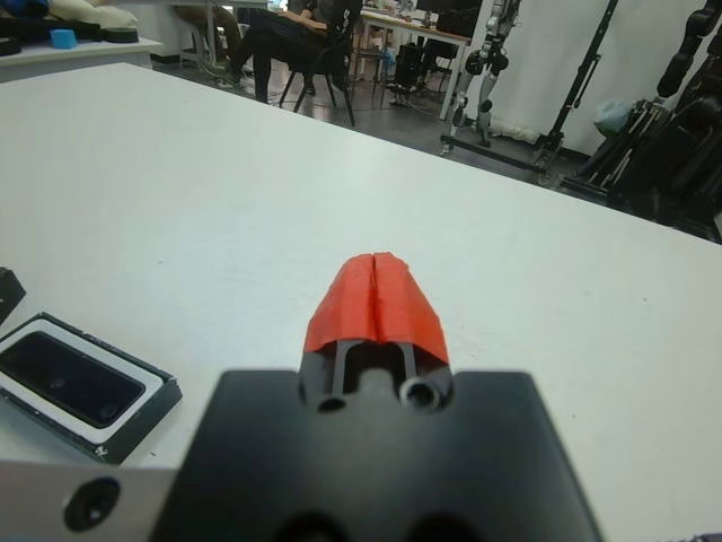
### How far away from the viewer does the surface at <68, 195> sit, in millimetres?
346

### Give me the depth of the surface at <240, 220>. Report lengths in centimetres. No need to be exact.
36

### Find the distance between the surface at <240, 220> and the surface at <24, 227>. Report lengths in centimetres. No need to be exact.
19

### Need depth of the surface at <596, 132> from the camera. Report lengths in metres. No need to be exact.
2.96

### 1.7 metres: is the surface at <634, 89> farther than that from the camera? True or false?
True.

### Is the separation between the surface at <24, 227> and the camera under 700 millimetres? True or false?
True.

